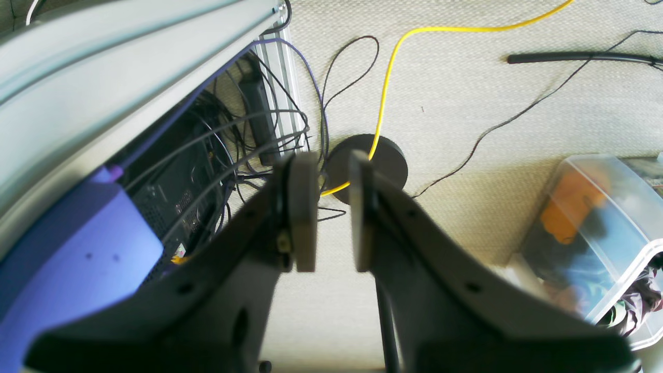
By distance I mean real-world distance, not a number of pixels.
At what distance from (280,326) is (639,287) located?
4.065ft

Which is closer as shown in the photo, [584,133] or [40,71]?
[40,71]

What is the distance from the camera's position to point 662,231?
549mm

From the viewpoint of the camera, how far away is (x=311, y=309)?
120.2cm

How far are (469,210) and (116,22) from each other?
34.78 inches

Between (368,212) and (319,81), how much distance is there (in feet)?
1.937

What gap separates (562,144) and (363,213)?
852 mm

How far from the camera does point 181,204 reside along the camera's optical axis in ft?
1.767

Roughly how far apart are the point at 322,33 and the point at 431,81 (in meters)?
0.255

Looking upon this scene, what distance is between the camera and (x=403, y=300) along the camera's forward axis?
3.02 inches

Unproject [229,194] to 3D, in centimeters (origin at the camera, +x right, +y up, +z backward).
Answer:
(-26.5, -1.8, -73.5)

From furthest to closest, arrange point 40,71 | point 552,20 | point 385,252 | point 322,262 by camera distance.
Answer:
point 322,262, point 552,20, point 40,71, point 385,252

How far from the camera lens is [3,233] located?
10.1 centimetres

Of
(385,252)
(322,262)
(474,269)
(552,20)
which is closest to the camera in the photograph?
(474,269)

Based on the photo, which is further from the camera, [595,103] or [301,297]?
[301,297]

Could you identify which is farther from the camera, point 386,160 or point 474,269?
point 386,160

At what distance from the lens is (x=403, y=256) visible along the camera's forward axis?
0.073 meters

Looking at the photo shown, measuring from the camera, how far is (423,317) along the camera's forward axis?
0.216 ft

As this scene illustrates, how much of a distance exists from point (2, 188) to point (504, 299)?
16.5 centimetres

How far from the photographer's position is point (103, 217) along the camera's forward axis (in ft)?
0.376

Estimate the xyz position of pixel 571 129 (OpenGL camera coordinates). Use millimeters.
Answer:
(584, 141, -686)

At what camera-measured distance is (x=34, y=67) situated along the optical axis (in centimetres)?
11.4

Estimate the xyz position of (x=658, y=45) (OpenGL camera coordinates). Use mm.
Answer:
(680, 295, -573)
